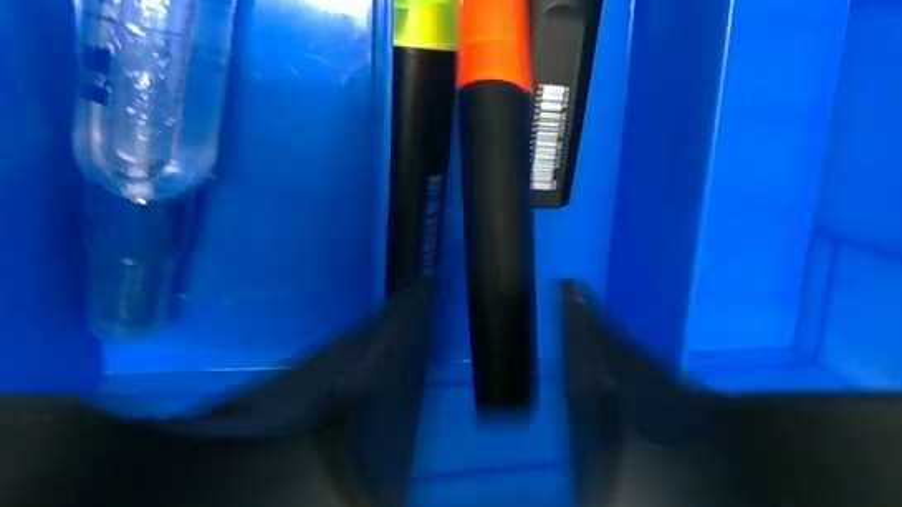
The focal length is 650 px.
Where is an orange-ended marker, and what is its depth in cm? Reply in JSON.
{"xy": [494, 78], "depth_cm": 13.4}
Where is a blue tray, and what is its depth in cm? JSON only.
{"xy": [815, 204], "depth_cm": 24.0}
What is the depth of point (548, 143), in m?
0.19
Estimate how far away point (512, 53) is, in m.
0.14
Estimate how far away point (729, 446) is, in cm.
4.2
